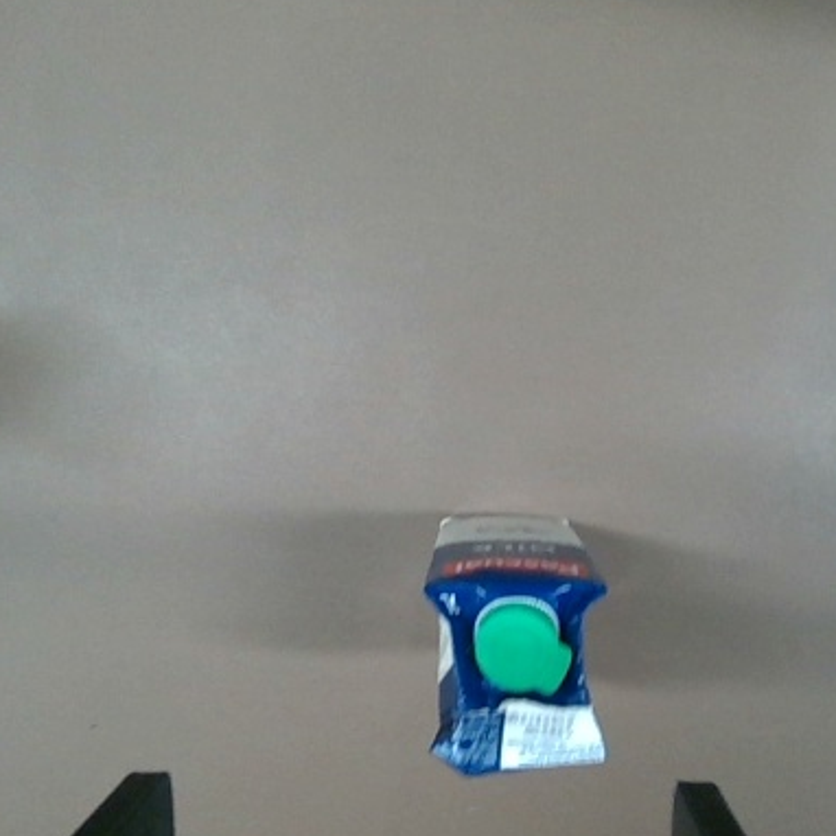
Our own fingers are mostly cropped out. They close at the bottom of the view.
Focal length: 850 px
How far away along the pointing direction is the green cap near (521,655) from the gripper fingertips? 6 in
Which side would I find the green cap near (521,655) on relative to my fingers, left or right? right
